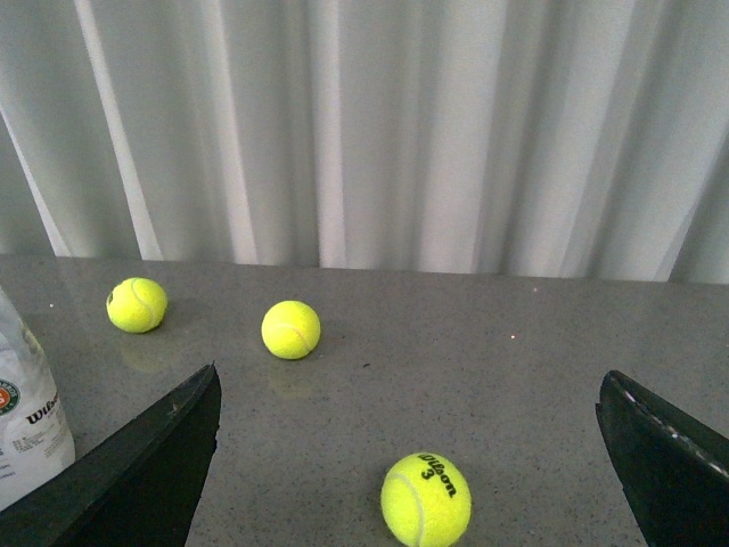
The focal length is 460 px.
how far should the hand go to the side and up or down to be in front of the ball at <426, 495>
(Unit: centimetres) Right 3.5 centimetres / down 22.2 centimetres
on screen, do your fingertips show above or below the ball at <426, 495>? Above
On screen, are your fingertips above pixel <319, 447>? Yes
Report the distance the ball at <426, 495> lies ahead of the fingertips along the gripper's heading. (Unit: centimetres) About 12.4 centimetres
